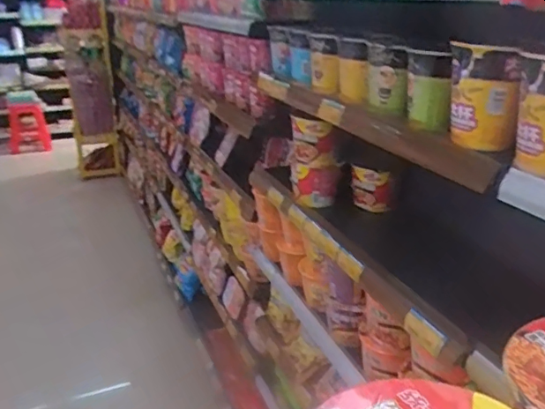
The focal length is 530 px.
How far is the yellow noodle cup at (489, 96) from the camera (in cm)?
69.8
